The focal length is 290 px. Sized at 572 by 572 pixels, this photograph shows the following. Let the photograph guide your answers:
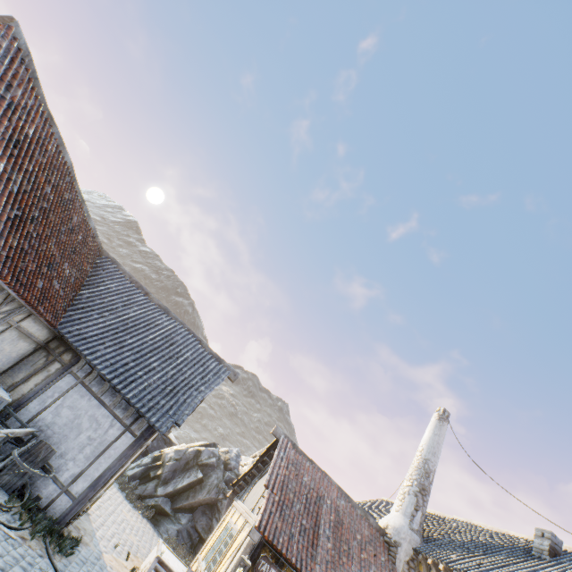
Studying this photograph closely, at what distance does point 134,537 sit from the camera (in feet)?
34.9

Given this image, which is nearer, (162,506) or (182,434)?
(162,506)

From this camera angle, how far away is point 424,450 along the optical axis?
43.9 feet

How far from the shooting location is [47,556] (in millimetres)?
6062

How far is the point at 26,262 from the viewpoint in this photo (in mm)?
6270

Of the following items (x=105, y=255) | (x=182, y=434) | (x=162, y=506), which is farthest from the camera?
(x=182, y=434)

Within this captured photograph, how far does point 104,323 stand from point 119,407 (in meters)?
2.69

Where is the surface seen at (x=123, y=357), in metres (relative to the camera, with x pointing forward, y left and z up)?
(8.71, 4.94, -2.19)

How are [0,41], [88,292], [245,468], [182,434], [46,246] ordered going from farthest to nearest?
[182,434] > [245,468] > [88,292] > [46,246] > [0,41]

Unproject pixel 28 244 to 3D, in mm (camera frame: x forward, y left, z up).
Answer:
(6398, 5769, 930)

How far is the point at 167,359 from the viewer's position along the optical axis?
980cm

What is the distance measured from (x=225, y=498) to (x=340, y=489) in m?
7.43

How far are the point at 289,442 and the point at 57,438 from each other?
7.72 metres

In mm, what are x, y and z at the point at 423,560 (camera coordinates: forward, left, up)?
(10312, -4947, -9910)

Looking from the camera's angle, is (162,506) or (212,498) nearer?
(162,506)

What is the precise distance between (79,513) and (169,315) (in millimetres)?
6294

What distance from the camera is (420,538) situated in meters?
11.1

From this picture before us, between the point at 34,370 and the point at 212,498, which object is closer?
the point at 34,370

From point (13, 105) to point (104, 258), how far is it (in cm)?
688

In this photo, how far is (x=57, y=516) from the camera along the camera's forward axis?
7043 millimetres

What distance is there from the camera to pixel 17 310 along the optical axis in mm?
6625

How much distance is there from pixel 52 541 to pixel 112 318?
5.65 m

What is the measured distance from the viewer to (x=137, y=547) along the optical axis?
10.1 m
